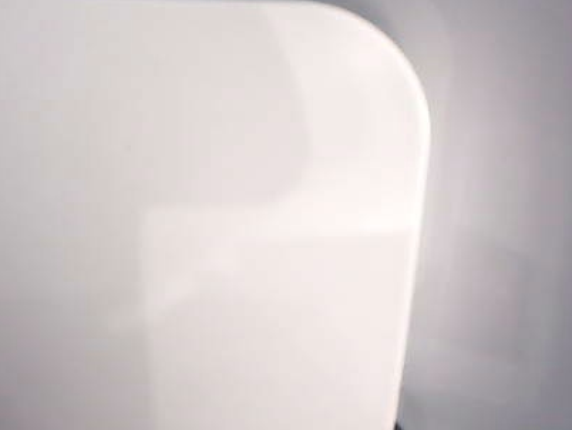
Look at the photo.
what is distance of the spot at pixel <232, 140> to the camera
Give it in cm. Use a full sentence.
The spot at pixel <232, 140> sits 7 centimetres from the camera.
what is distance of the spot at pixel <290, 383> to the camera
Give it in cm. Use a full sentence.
The spot at pixel <290, 383> sits 8 centimetres from the camera.
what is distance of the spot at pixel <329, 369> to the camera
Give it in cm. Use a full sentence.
The spot at pixel <329, 369> sits 8 centimetres from the camera.
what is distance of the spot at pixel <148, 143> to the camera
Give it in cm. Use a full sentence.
The spot at pixel <148, 143> sits 7 centimetres from the camera.
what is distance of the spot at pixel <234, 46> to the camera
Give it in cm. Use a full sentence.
The spot at pixel <234, 46> sits 7 centimetres from the camera.
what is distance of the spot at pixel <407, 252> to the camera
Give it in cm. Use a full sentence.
The spot at pixel <407, 252> sits 8 centimetres from the camera.
